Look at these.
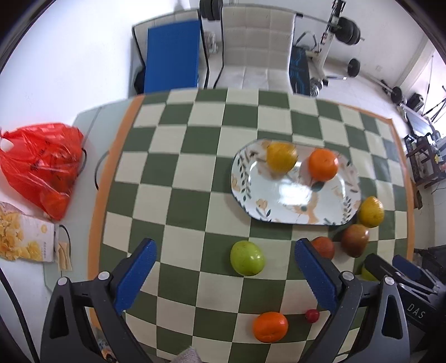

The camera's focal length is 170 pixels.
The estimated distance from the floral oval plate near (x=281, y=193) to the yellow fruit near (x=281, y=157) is 7.0 cm.
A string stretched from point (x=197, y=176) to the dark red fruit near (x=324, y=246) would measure 26.5 cm.
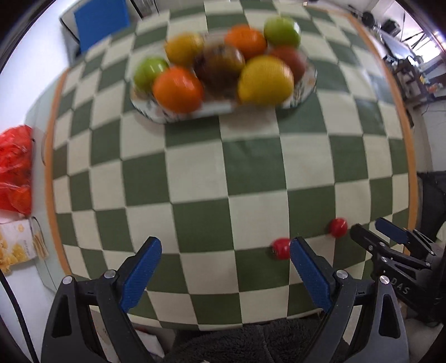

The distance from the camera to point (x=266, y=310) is 22.4 cm.
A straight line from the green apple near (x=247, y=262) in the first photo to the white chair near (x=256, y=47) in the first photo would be 102.6 cm long.
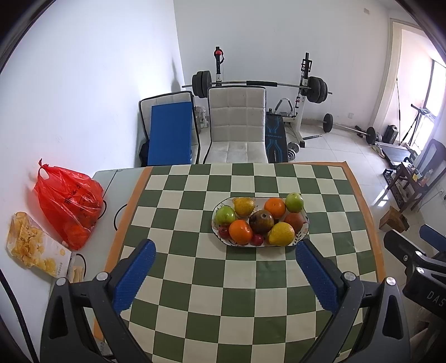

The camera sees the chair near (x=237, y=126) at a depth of 115.9 cm.
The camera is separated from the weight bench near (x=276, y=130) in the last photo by 175.0 cm.
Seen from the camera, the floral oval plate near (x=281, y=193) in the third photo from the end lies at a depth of 30.5 cm.
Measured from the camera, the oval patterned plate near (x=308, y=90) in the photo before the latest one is 18.0 cm away.
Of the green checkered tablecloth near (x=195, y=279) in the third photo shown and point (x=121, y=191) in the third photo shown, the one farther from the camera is point (x=121, y=191) in the third photo shown.
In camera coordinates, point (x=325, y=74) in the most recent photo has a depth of 159.8 cm.
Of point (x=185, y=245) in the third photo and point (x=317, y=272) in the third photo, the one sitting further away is point (x=185, y=245) in the third photo.
